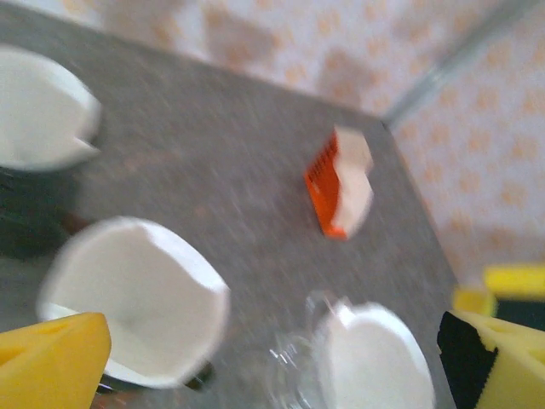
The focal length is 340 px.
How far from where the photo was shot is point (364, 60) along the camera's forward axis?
2.485ft

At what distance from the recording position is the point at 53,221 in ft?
0.991

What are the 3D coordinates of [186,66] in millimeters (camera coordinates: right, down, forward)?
(-155, -261, 628)

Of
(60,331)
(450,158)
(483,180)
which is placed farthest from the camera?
(450,158)

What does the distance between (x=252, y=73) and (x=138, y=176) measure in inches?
15.25

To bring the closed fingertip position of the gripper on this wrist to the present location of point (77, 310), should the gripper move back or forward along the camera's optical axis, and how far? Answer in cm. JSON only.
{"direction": "forward", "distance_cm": 9.5}

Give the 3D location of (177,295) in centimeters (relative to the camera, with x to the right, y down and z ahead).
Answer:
(-6.2, 6.2, 23.0)

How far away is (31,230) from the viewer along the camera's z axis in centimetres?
30.2

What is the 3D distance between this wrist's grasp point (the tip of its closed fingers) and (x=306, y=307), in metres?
0.410

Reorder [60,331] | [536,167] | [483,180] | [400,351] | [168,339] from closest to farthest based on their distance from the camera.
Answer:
1. [60,331]
2. [168,339]
3. [400,351]
4. [536,167]
5. [483,180]

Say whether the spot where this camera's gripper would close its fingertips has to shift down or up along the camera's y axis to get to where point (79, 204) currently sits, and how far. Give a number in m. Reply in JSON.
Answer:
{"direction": "up", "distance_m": 0.036}

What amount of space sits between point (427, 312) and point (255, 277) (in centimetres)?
35.5

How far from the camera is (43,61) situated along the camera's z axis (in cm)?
25.6

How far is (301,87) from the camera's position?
30.94 inches

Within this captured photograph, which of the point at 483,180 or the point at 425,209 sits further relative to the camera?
the point at 425,209

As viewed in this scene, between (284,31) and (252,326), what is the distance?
1.793ft

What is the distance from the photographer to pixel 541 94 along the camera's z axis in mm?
653

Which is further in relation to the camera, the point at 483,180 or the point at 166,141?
the point at 483,180

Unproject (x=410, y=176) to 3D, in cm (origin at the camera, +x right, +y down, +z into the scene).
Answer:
(38.2, -7.7, 89.9)

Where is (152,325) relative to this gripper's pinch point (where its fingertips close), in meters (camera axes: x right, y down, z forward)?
(-0.076, 0.042, 0.120)

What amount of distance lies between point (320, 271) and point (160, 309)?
0.350 meters

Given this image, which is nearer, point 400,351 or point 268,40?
point 400,351

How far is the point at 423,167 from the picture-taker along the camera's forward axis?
0.866 metres

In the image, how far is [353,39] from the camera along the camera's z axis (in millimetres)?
703

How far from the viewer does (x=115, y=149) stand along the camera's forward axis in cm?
46.0

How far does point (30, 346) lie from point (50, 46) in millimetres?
572
